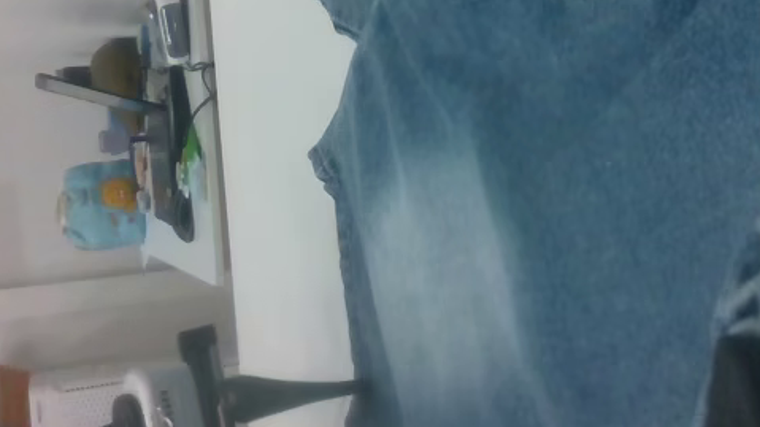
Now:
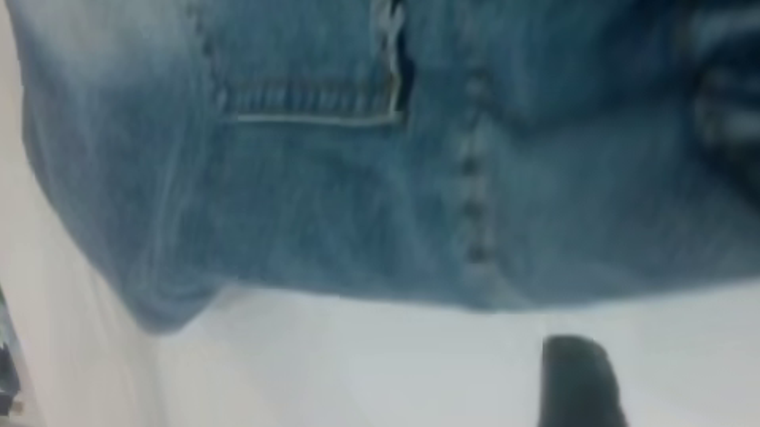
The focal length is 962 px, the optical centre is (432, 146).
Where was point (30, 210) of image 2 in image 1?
[275, 60]
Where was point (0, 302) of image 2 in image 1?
[197, 155]
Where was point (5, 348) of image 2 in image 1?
[191, 198]
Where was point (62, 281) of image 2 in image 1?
[291, 132]
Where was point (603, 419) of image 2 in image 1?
on the gripper
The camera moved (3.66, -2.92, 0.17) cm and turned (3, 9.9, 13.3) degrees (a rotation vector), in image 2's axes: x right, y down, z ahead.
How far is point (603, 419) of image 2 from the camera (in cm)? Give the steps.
Match in image 1: it moves with the camera, so can't triangulate
Estimated depth ≈ 10.1 cm
